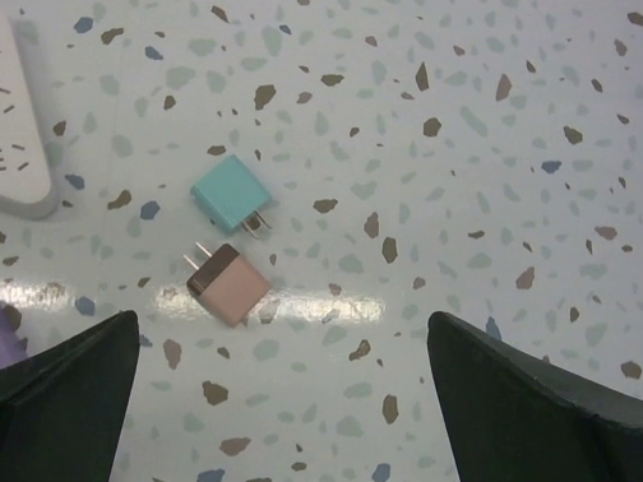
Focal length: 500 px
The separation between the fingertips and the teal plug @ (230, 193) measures 22 centimeters.
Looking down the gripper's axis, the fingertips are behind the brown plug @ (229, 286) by 12 centimeters.
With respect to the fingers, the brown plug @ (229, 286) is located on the left.
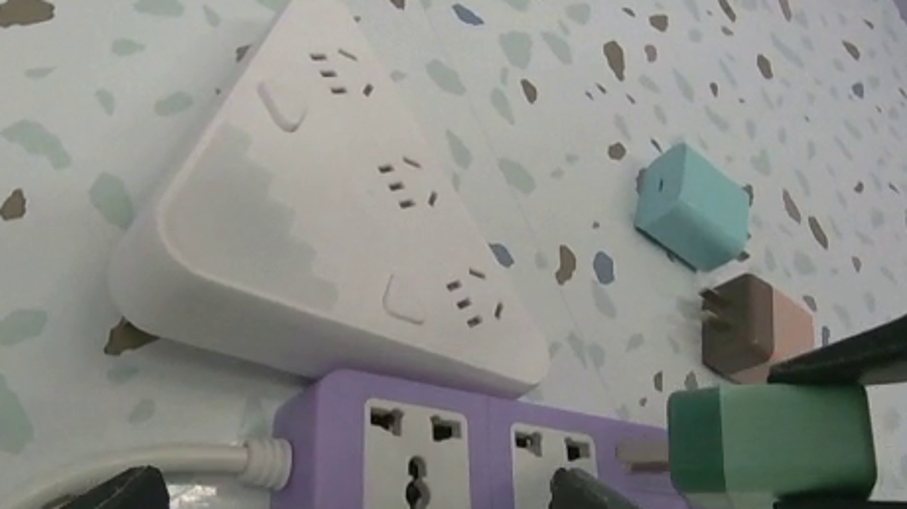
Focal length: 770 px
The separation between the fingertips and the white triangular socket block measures 10 centimeters.
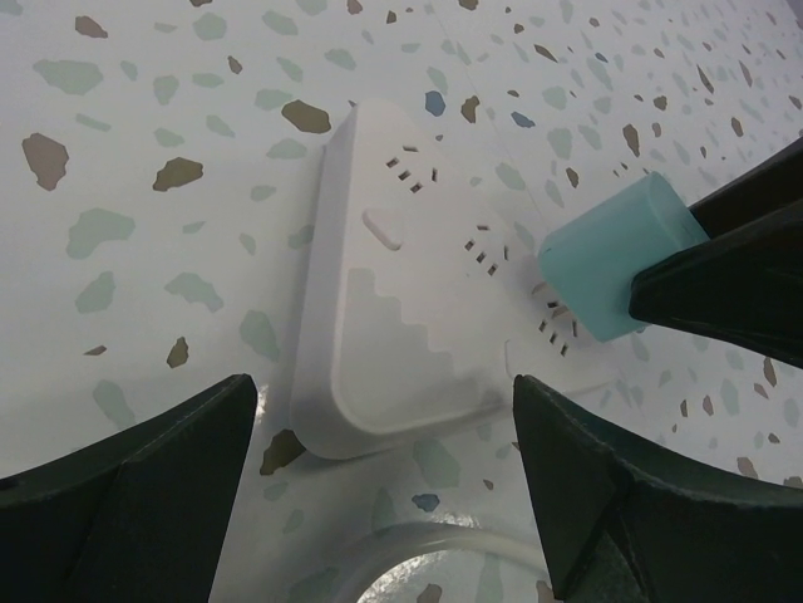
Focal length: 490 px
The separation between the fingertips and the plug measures 8 centimeters.
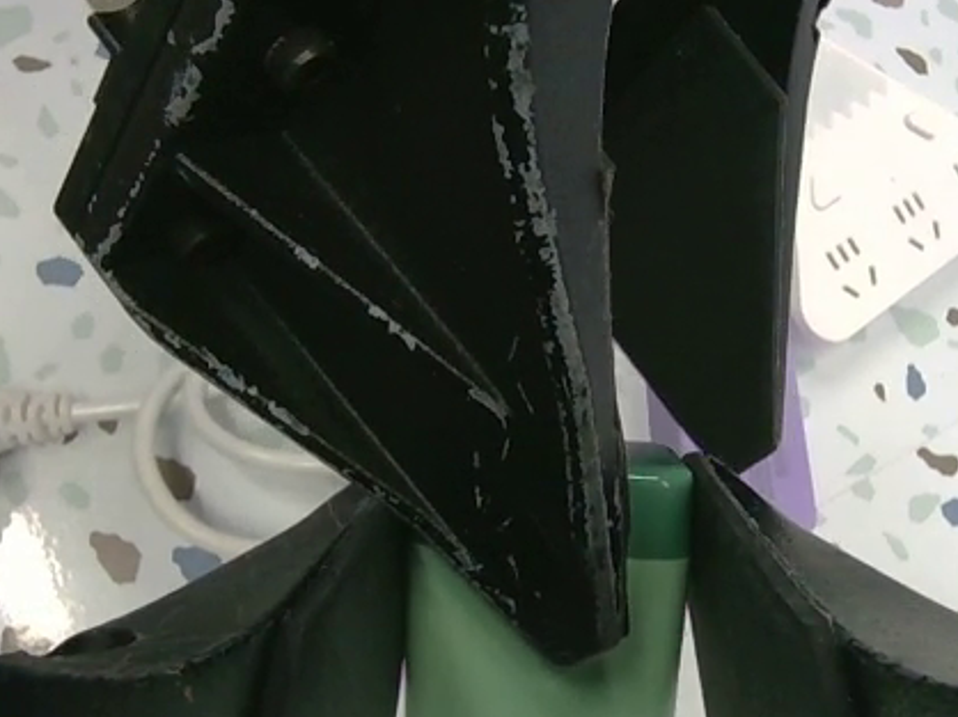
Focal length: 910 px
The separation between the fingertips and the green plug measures 4 centimeters.
